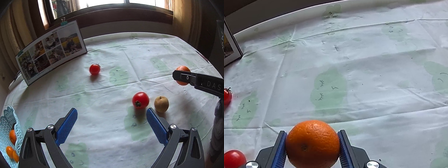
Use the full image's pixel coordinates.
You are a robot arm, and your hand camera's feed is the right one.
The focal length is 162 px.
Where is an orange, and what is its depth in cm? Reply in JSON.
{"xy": [312, 146], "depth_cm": 9.6}
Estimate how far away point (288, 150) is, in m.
0.102
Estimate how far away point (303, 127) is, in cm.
10.4
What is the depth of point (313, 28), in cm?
31.3
